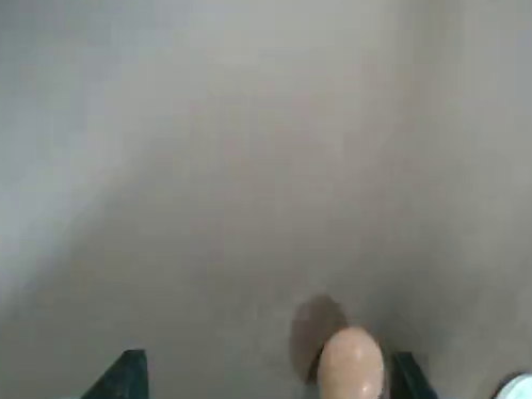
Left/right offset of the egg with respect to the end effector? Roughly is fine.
4 cm right
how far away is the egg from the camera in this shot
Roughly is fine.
25 cm
